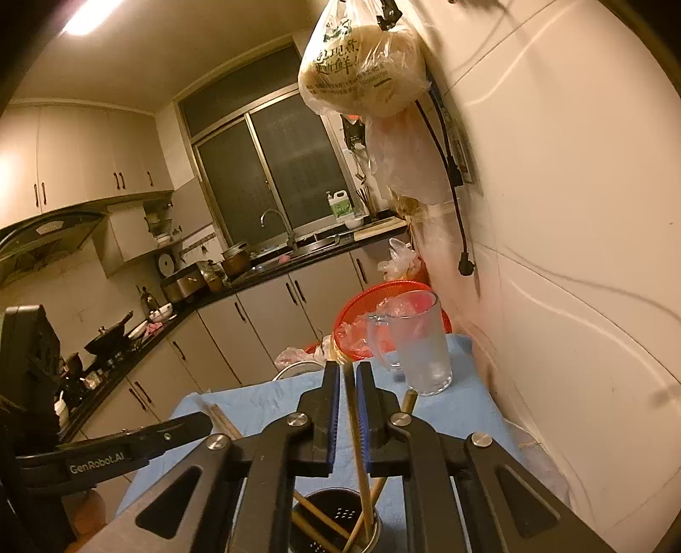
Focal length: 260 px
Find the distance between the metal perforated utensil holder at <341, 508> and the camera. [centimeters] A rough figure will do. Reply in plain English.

The depth of the metal perforated utensil holder at <341, 508> is 19 centimeters.

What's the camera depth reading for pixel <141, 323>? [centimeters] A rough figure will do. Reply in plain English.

The distance between the camera and pixel <141, 323> comes out to 145 centimeters.

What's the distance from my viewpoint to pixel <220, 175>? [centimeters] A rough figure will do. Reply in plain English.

The estimated depth of pixel <220, 175> from the camera is 182 centimeters.

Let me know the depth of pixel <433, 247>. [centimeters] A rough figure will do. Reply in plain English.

In this image, the depth of pixel <433, 247> is roughly 91 centimeters.

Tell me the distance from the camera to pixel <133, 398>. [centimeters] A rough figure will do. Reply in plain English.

The distance between the camera and pixel <133, 398> comes out to 88 centimeters.

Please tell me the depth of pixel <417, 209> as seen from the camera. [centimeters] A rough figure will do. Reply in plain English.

Pixel <417, 209> sits 91 centimeters from the camera.

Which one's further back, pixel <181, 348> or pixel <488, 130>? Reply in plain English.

Comparing pixel <488, 130> and pixel <181, 348>, the more distant object is pixel <181, 348>.

